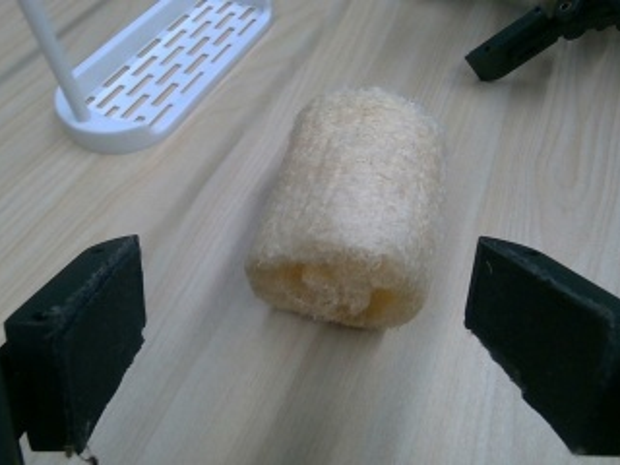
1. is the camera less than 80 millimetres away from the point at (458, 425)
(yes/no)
no
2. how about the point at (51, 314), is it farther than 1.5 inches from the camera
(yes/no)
yes
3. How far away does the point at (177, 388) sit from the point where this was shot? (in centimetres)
15.3 centimetres
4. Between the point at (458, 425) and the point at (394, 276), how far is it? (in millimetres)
69 millimetres
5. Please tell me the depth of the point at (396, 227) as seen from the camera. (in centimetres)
12.7 centimetres
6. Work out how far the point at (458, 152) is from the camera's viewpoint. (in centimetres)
22.8 centimetres
